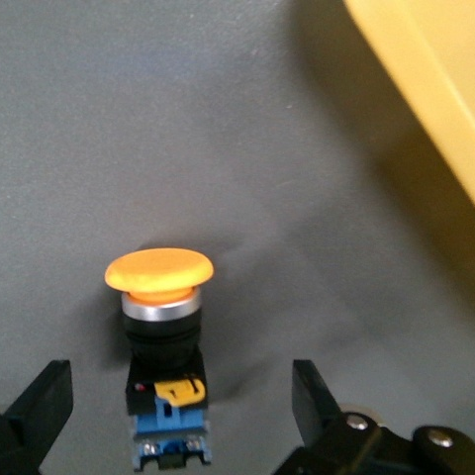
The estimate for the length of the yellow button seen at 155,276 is 3.7 cm.
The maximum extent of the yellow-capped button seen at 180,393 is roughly 1.7 cm.
